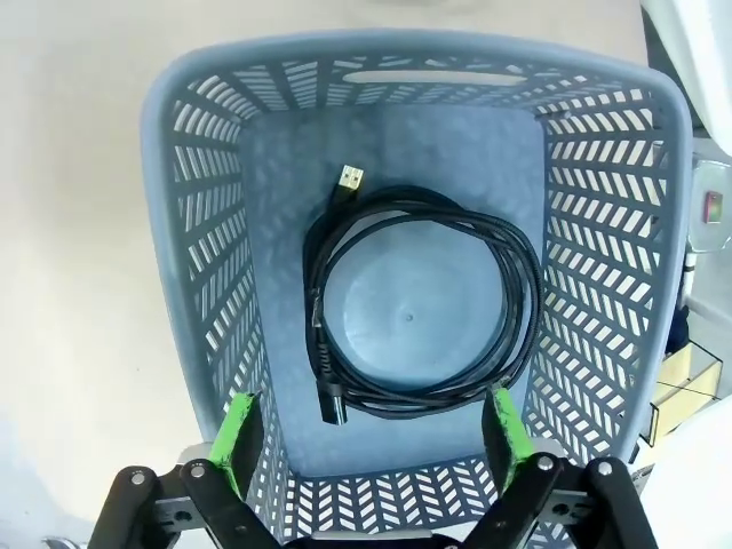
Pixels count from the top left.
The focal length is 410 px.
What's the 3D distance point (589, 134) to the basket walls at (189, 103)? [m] 0.208
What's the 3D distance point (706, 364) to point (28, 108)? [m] 1.816
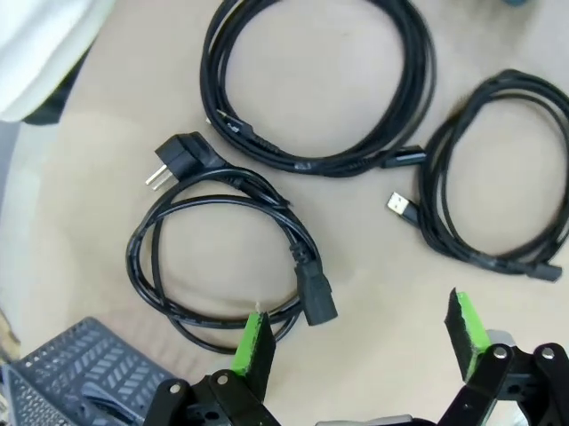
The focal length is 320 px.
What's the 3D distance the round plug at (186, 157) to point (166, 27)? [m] 0.120
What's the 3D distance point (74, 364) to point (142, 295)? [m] 0.102
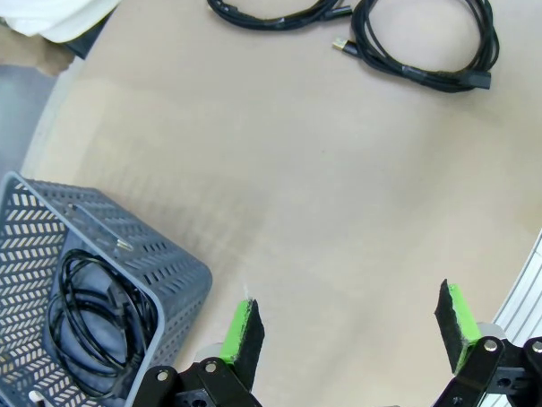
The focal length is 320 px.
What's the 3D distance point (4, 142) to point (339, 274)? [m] 2.204
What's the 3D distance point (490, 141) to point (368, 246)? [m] 0.172
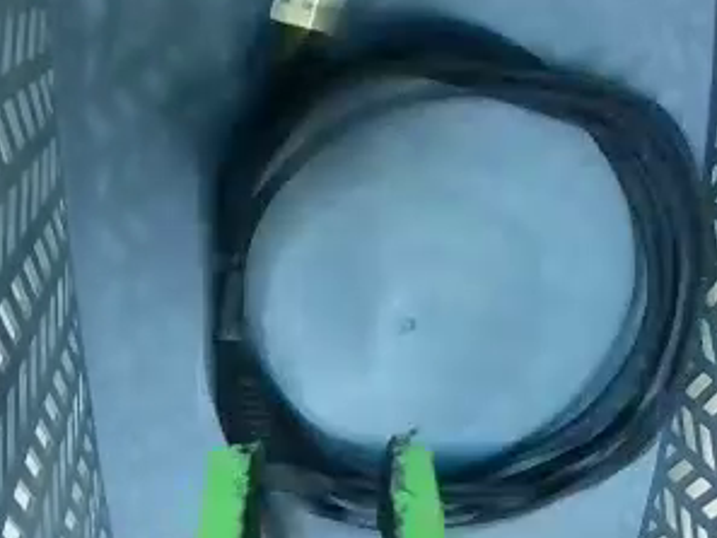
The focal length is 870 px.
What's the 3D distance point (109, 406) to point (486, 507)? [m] 0.133
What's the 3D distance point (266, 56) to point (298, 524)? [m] 0.158
